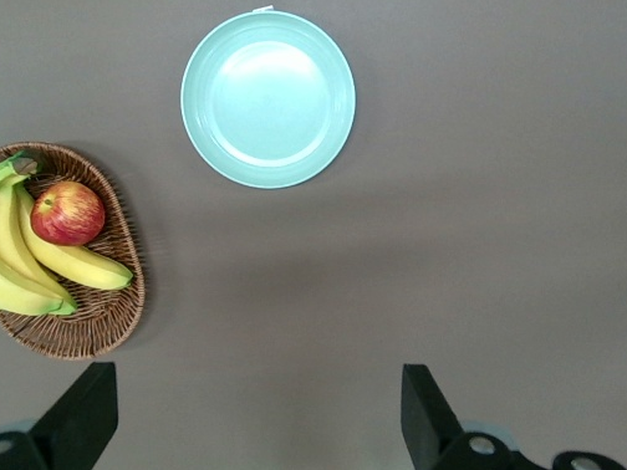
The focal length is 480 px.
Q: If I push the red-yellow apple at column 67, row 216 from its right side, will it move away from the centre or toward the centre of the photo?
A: away from the centre
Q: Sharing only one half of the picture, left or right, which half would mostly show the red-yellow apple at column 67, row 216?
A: left
